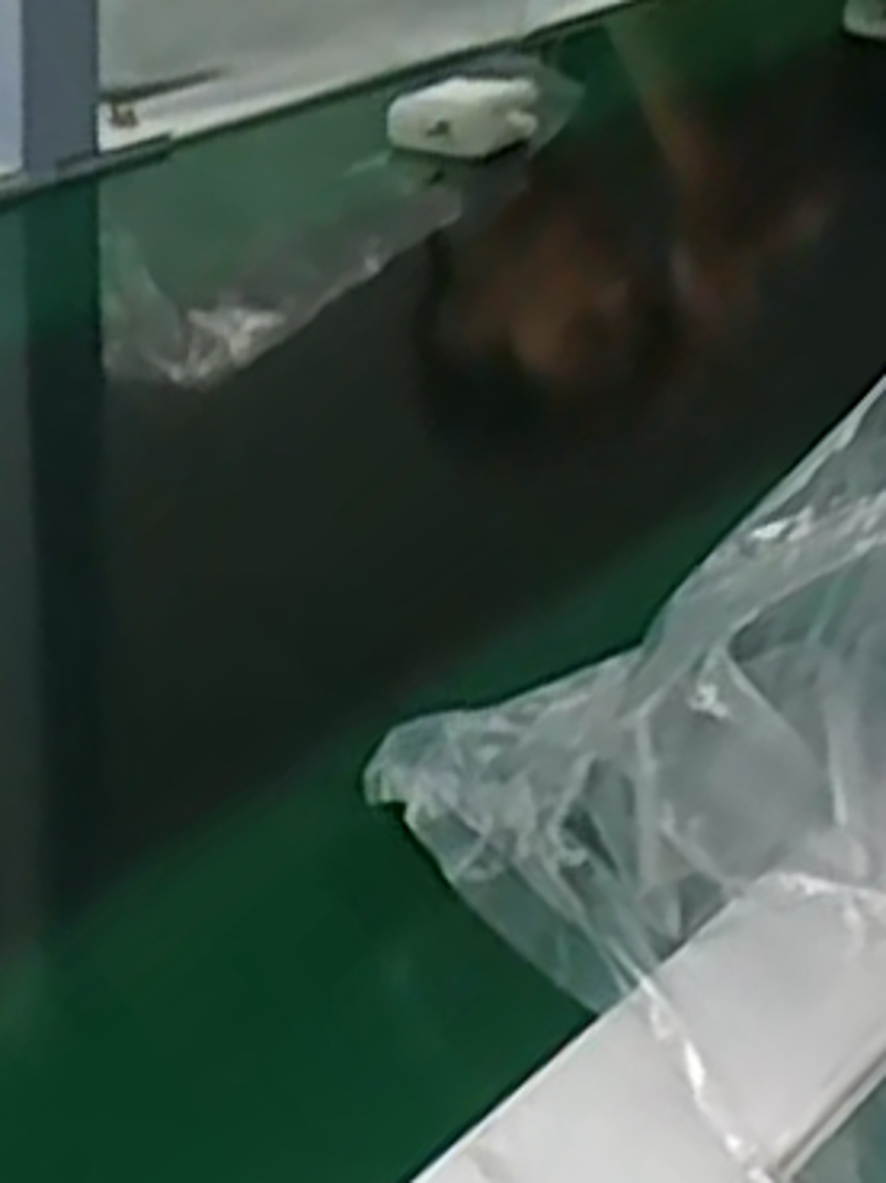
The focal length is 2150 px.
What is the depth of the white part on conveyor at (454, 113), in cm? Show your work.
Endpoints: (386, 117), (539, 120)
Real size ≈ 5.9 cm
Size in the image = sqrt((539 - 386)^2 + (120 - 117)^2) = 153 px
Distance = focal length * real size / size in the image = 2150 * 5.9 / 153 = 82.9 cm
